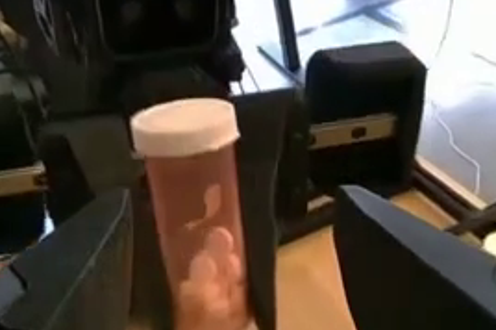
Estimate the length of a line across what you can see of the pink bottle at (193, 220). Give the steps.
Real size ~ 2.2 cm
Edges: (157, 227), (239, 212)
Size in the image = sqrt((239 - 157)**2 + (227 - 212)**2) = 83 px
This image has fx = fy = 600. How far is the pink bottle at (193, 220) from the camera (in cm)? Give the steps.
Distance from the camera = focal length * real size / size in the image = 600 * 2.2 / 83 = 15.9 cm
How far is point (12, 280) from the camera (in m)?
0.068
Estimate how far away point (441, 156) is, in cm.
209.2
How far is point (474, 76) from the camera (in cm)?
246.6
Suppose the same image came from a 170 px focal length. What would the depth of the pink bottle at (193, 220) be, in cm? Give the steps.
Distance from the camera = focal length * real size / size in the image = 170 * 2.2 / 83 = 4.5 cm
